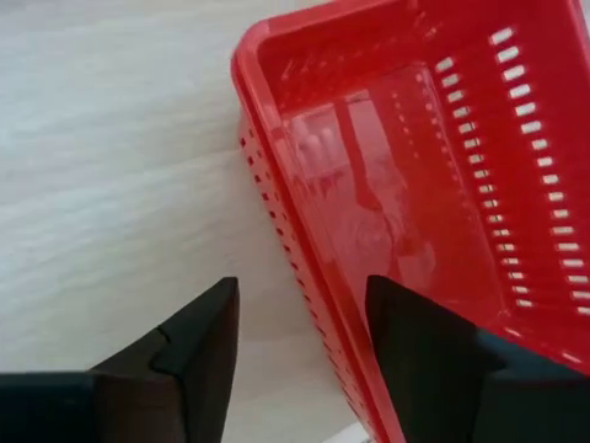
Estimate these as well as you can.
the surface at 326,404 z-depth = 17.6 centimetres
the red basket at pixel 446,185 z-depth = 20.4 centimetres
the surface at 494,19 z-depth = 16.2 centimetres
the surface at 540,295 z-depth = 19.5 centimetres
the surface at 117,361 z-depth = 6.0 centimetres
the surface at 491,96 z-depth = 18.2 centimetres
